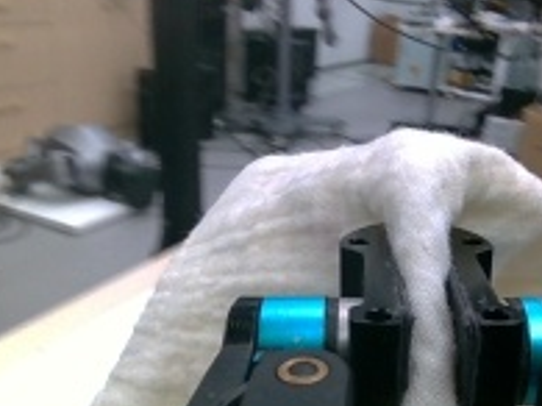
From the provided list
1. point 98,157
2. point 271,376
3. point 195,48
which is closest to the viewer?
point 271,376

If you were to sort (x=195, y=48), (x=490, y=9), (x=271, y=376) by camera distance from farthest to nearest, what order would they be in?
(x=490, y=9), (x=195, y=48), (x=271, y=376)

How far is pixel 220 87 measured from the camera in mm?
3766

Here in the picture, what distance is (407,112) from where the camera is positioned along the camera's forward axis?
442.5cm

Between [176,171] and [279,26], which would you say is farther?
[279,26]

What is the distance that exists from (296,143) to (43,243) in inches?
66.10

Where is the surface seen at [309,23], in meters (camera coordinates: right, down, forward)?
(0.274, -1.208, 4.158)

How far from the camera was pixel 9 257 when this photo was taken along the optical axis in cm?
214.5

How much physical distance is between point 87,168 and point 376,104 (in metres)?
2.69

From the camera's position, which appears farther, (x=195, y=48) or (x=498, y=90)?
(x=498, y=90)

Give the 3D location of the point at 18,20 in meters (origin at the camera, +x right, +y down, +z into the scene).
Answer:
(-1.105, -0.799, 2.878)

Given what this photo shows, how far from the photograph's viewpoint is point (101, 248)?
7.288ft

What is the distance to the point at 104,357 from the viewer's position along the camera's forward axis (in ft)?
1.69

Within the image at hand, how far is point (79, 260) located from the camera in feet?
7.02

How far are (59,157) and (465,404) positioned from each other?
263.4 cm

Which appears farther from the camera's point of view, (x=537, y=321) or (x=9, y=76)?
(x=9, y=76)

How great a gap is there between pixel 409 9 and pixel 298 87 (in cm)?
94.0

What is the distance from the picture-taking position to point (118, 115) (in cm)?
342.9

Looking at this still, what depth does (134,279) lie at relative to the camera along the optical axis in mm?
665

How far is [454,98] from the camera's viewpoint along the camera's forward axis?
14.190 feet

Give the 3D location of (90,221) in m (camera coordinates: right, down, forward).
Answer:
(-0.674, 0.073, 2.382)

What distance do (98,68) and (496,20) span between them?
2590 mm

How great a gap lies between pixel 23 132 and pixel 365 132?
1918 millimetres
